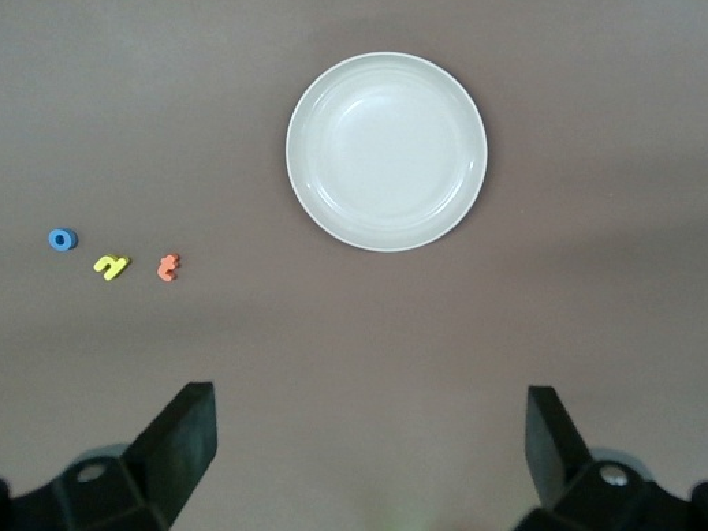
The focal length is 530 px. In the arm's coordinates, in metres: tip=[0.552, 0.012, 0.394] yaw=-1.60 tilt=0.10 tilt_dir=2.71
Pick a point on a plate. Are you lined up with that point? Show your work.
Plate: at (387, 138)
Spot straight below the gripper: (410, 185)
Offset right in the picture ~ -0.023 m
Offset up in the picture ~ 0.048 m
Picture right, in the arm's axes = (cos(yaw), sin(yaw)) = (cos(-1.60), sin(-1.60)) = (-0.029, -1.000)
Picture up, in the arm's axes = (-sin(yaw), cos(yaw)) = (1.000, -0.029)
Move = offset right * picture right + offset up * picture up = -0.023 * (-0.029, -1.000) + 0.048 * (1.000, -0.029) = (0.049, 0.022) m
Target = tip + move = (0.552, 0.012) + (0.049, 0.022) = (0.601, 0.034) m
Distance to move = sqrt(0.049**2 + 0.022**2) = 0.054 m
Lined up (within 0.02 m)? 0.054 >= 0.02, so no
